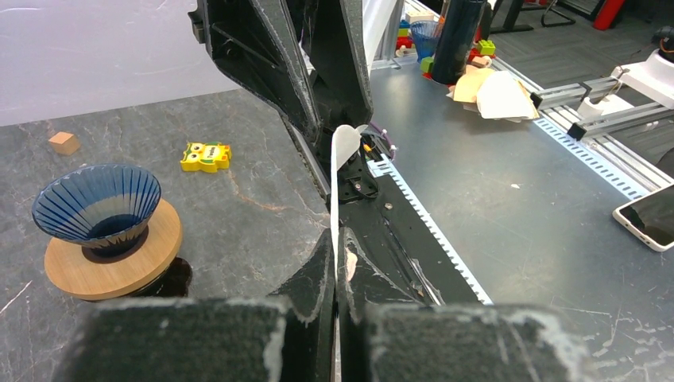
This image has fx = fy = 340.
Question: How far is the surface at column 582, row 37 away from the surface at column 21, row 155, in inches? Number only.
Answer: 156.7

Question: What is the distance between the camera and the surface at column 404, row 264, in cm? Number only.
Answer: 44.9

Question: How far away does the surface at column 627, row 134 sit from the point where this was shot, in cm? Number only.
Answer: 68.9

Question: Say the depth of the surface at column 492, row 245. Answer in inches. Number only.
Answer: 18.8

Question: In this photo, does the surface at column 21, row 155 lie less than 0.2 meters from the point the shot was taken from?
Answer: no

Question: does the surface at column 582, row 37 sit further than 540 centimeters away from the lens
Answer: no

